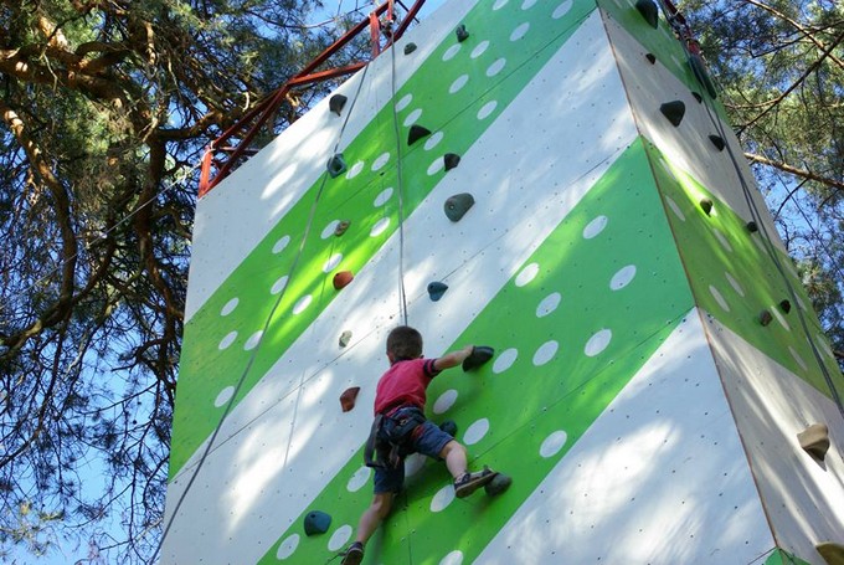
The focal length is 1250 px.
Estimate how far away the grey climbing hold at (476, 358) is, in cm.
381.6
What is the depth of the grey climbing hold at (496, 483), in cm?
341.6
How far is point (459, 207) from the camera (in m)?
4.344
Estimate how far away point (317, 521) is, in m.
3.932
